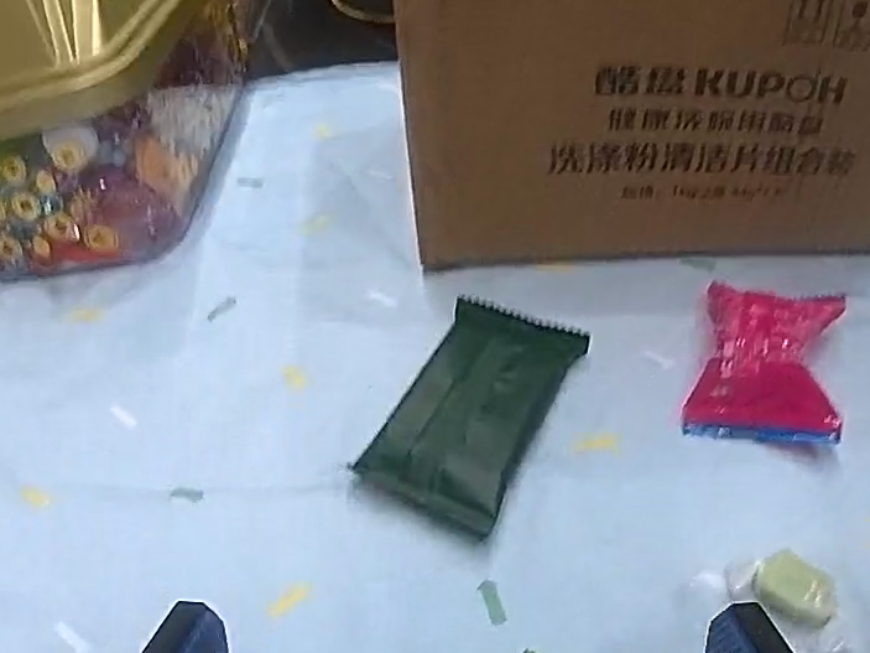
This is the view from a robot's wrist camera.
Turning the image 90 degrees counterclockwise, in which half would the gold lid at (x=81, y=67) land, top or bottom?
bottom
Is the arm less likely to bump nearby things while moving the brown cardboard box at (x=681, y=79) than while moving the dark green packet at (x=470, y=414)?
no
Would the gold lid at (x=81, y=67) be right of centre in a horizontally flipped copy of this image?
yes
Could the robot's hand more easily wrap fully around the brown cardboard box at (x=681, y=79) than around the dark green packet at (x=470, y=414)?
no
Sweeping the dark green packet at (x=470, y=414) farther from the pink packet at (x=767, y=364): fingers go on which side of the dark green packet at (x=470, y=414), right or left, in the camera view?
right
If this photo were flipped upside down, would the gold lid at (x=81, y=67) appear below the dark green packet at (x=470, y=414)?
yes
